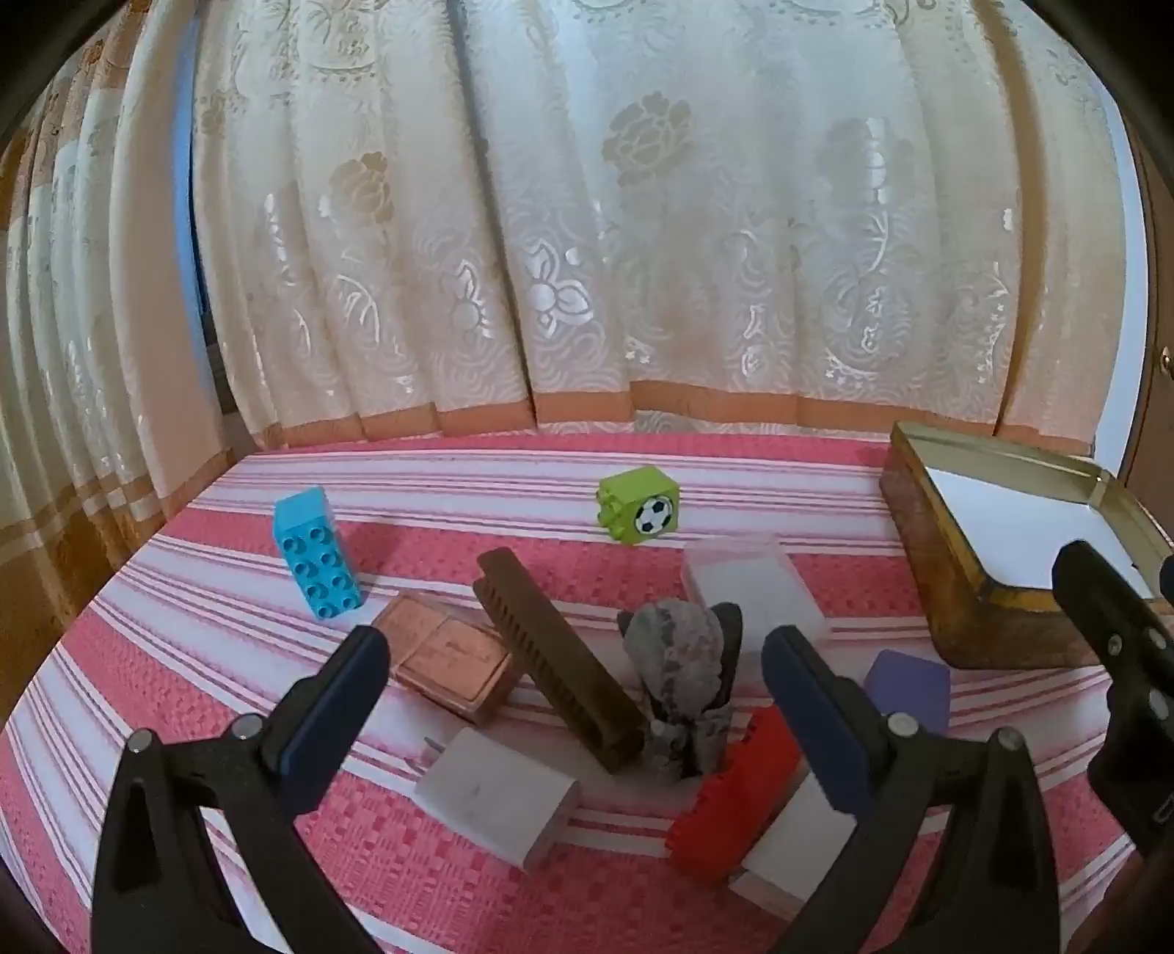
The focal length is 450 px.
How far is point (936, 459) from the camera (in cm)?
27.8
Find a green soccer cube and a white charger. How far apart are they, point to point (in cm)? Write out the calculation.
Green soccer cube: pixel (639, 507), depth ≈ 25.5 cm
White charger: pixel (500, 804), depth ≈ 11.9 cm
Offset in the image plane ≈ 11.2 cm
Depth offset = 25.5 − 11.9 = 13.6 cm
Total distance = √(offset in the image plane² + depth offset²) = √(11.2² + 13.6²) = 17.6 cm
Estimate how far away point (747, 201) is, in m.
0.266
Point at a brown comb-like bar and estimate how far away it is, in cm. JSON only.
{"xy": [558, 668], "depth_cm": 15.3}
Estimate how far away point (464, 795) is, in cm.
12.2
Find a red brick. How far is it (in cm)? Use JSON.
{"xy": [742, 793], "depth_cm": 10.6}
